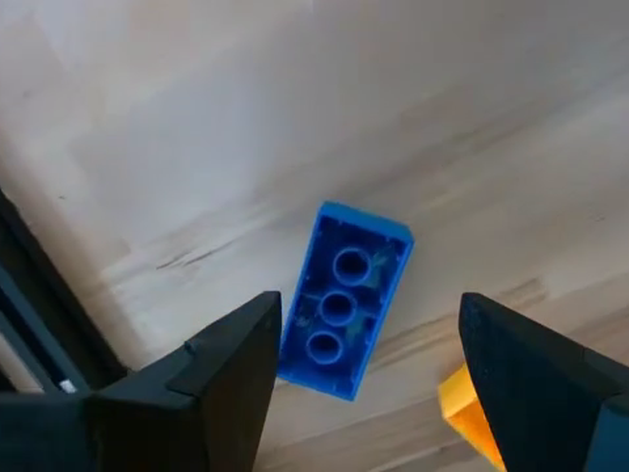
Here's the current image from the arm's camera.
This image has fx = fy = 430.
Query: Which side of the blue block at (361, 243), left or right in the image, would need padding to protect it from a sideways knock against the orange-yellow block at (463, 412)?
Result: right
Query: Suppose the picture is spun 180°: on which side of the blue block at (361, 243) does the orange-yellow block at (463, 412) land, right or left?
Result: left
